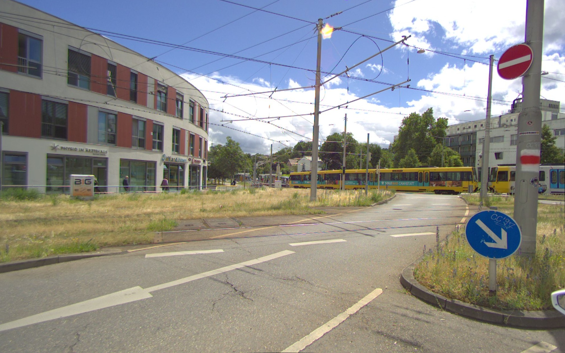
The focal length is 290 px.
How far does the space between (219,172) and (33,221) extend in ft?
156

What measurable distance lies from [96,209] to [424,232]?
40.3ft

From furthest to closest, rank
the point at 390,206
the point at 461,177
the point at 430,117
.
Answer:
the point at 430,117 > the point at 461,177 > the point at 390,206

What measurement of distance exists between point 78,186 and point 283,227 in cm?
1432

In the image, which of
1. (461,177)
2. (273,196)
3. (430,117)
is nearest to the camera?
(273,196)

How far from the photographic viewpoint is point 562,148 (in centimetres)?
4822

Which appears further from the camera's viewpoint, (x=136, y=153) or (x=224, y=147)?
(x=224, y=147)

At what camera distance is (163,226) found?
27.4ft

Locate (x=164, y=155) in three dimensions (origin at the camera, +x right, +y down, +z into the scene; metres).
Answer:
(-12.76, -2.39, 30.80)

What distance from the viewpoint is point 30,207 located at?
11805 mm

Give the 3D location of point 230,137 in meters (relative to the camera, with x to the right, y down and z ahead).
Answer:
(-8.66, -6.24, 46.07)

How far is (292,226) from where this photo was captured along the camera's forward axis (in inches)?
339

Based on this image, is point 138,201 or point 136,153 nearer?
point 138,201

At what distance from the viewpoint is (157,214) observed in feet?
34.2

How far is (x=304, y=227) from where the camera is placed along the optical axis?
864cm

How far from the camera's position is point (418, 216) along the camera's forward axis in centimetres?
1136

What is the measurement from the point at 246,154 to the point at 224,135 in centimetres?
447

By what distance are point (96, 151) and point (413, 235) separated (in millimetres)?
24969

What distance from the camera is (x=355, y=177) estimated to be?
4631cm

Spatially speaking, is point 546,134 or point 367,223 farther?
point 546,134

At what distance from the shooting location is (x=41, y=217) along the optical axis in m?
9.61

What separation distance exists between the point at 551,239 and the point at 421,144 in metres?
75.9

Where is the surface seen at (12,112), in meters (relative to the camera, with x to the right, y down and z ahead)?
(-17.96, -4.23, 19.14)
